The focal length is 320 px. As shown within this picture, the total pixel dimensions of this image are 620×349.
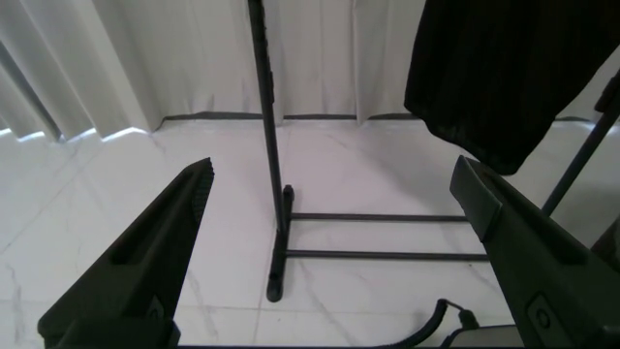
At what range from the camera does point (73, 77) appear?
119.6cm

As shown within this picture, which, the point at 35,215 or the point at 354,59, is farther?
the point at 354,59

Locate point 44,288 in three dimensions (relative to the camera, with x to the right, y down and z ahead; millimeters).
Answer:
(-711, 302, 845)

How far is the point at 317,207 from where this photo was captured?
1.054 metres

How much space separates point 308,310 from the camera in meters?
0.787

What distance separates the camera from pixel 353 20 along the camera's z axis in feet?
3.997

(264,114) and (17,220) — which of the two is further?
(17,220)

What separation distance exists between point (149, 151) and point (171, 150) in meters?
0.091

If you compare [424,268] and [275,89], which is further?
[275,89]

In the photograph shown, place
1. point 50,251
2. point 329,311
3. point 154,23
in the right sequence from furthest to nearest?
point 154,23 → point 50,251 → point 329,311

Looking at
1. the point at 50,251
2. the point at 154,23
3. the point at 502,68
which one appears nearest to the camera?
the point at 502,68

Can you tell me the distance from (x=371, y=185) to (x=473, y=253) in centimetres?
38.4

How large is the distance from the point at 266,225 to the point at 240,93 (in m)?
0.703

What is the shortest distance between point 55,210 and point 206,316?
27.86 inches

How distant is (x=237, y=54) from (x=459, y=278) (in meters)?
1.142

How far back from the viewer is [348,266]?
0.882m

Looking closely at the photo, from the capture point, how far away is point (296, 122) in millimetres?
1461

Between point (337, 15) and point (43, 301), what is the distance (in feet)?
4.285

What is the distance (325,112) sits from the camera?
1463 mm

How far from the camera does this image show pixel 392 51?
131.4 centimetres

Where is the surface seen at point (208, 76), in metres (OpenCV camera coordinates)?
(-0.438, -0.441, 1.395)

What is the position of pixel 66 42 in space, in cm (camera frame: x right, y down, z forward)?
(-87.3, -48.4, 113.2)

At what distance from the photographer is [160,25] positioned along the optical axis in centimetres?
123.8
